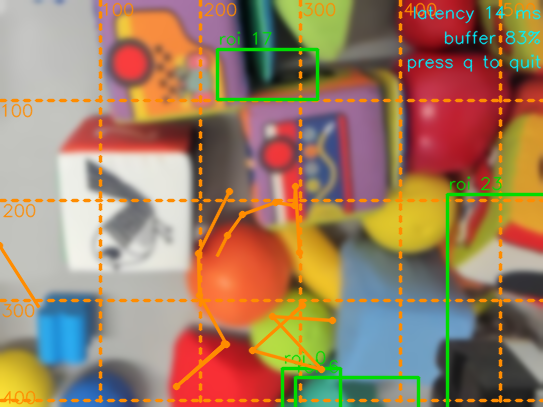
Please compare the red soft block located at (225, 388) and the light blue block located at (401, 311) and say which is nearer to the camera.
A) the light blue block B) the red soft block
A
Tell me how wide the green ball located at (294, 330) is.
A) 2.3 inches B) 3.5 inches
A
